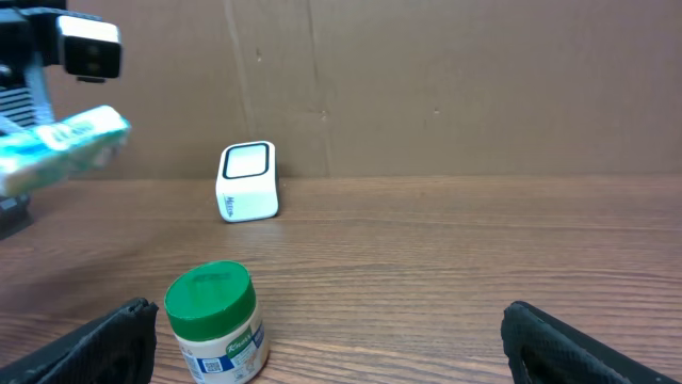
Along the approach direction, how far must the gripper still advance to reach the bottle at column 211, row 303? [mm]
122 millimetres forward.
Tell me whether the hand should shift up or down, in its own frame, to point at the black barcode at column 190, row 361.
Move the gripper down.
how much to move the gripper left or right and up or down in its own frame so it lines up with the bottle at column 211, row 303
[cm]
You'd move 9.3 centimetres left and 10.8 centimetres down.
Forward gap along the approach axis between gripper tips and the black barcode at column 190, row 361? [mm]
Estimated 109 millimetres.
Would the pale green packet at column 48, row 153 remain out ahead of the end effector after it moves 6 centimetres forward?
yes
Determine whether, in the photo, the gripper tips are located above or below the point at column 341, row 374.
The gripper tips appear above the point at column 341, row 374 in the photo.
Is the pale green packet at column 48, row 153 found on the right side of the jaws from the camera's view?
no
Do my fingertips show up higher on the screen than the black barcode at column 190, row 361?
Yes.
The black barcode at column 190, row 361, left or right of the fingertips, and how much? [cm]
That's 11.2 centimetres left.
